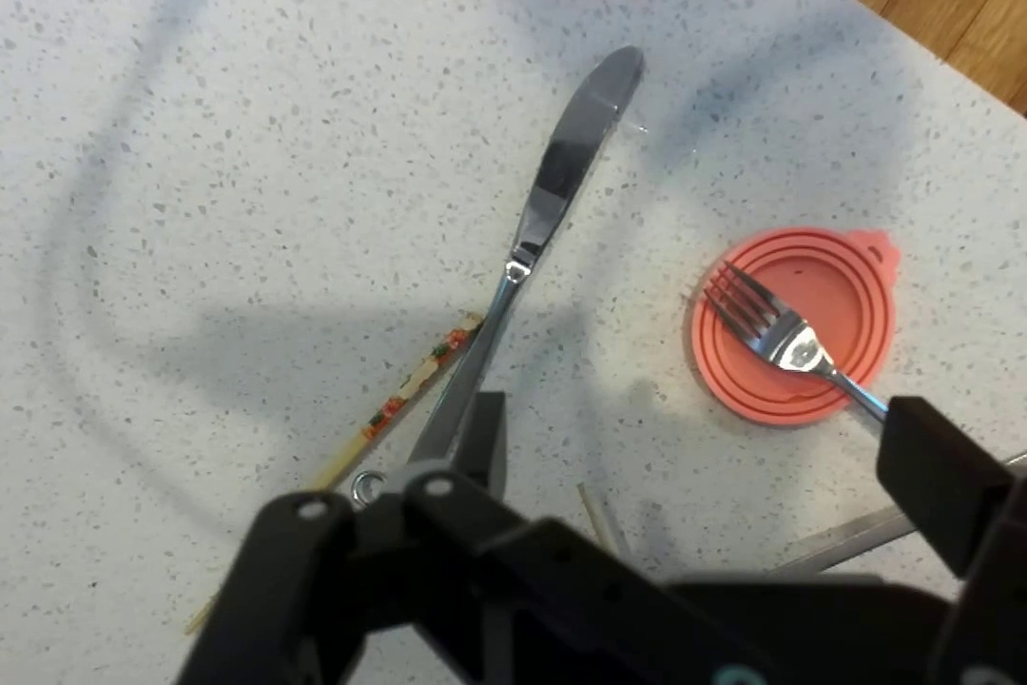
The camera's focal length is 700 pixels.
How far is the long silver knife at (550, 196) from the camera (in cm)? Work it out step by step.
Actual size ≈ 20.7 cm
Endpoints: (417, 460), (626, 47)
Size in the image = √((626 - 417)² + (460 - 47)²) = 463 px
Distance from the camera = focal length × actual size / size in the image = 700 × 20.7 / 463 = 31.3 cm
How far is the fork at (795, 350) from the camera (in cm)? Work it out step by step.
Actual size ≈ 2.2 cm
Endpoints: (782, 368), (812, 330)
Size in the image = √((812 - 782)² + (368 - 330)²) = 48 px
Distance from the camera = focal length × actual size / size in the image = 700 × 2.2 / 48 = 32.1 cm
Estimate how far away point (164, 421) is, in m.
0.330
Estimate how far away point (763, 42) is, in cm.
29.2
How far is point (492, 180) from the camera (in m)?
0.304
